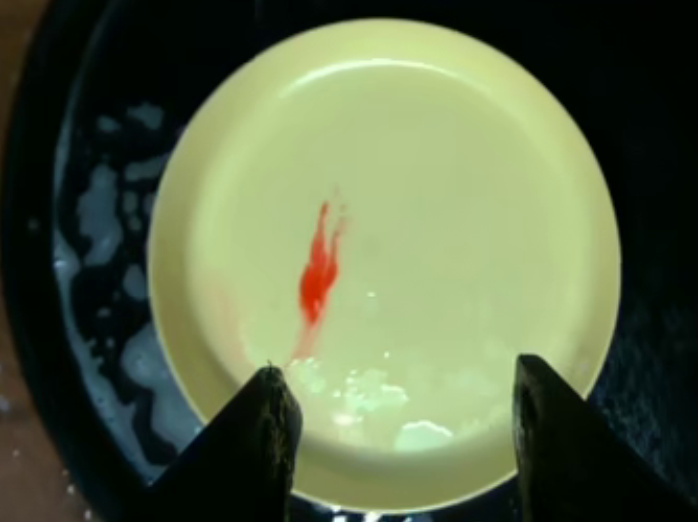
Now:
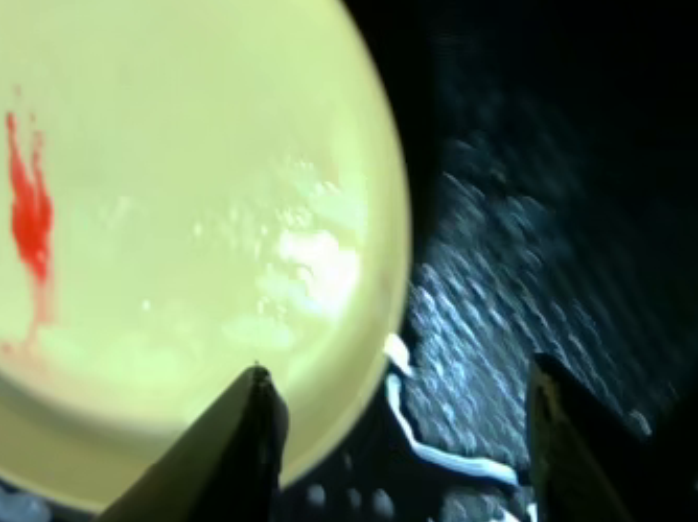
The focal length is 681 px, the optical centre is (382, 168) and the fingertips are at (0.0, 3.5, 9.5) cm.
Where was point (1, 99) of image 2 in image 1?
[322, 192]
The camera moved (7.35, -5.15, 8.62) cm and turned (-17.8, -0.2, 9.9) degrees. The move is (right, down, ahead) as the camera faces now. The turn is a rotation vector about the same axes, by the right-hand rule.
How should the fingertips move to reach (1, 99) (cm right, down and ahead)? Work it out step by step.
Match in image 1: (322, 192)
Lens distortion: small
Corrected for the turn = (322, 192) rotated by (17.8, 0.2, -9.9) degrees = (309, -13)
Shift in x = 309 - 1 = 308 px
Pixels from centre = 309 - 382 = -73 px
Depth = (focal length · move right - pixels from centre · move ahead) / shift = (681 · 7.35 - (-73) · 8.62) / 308 = (5005.35 - (-629.26)) / 308 = 5634.61 / 308 = 18.3 cm
Right of the camera ≈ -10.4 cm
Down from the camera ≈ -1.9 cm
From the fingertips = (right, down, depth) - fingertips = (-10.4, -1.9, 18.3) - (0.0, 3.5, 9.5) = (-10.4, -5.4, 8.8) cm
If I closed now, would that point be between the fingertips? no
